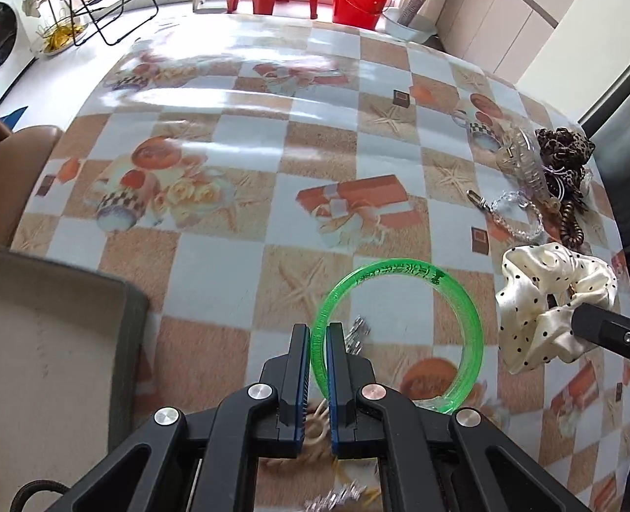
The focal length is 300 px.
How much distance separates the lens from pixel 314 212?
23.9cm

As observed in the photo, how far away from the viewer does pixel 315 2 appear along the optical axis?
1.245 meters

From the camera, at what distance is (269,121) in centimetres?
26.8

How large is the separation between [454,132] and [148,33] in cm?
45.1

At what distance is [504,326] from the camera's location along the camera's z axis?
130 mm

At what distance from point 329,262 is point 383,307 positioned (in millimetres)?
52

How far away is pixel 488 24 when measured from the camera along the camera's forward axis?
0.839 metres

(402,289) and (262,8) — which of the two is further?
(262,8)

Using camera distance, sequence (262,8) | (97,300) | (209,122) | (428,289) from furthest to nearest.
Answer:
(262,8)
(209,122)
(428,289)
(97,300)

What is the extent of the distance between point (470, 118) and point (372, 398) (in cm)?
36.0

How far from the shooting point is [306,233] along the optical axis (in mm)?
232

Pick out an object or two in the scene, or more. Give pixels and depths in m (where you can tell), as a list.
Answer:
- translucent green bangle (458, 307)
- patterned tablecloth (227, 125): 0.260 m
- grey-walled tray (132, 307): 0.170 m

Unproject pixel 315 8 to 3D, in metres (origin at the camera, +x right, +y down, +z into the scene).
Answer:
(-0.001, -1.387, 1.279)

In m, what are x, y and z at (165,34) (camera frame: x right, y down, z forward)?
(-0.215, -0.316, 0.308)

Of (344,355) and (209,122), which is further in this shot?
(209,122)

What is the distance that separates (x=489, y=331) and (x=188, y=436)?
241 millimetres

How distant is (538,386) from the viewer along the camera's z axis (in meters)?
0.208

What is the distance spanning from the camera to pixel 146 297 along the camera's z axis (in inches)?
7.65
